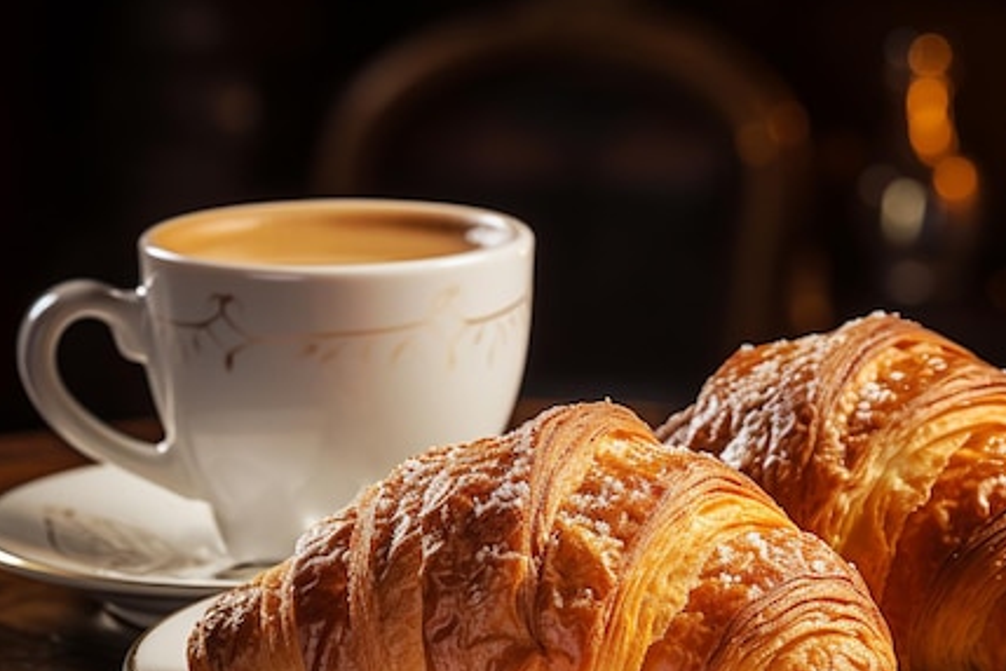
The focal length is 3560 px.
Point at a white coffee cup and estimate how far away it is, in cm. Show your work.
Pixel: (298, 350)
Edge pixels: (36, 407), (528, 299)
Span in the image = sqrt((528 - 36)**2 + (407 - 299)**2) = 504 px
True span ~ 12.0 cm
Depth = focal length * true span / span in the image = 3560 * 12.0 / 504 = 84.8 cm
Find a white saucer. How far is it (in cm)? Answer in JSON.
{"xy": [109, 540], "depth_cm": 85.4}
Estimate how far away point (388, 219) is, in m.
0.908
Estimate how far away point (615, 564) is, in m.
0.674
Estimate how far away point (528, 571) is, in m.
0.673
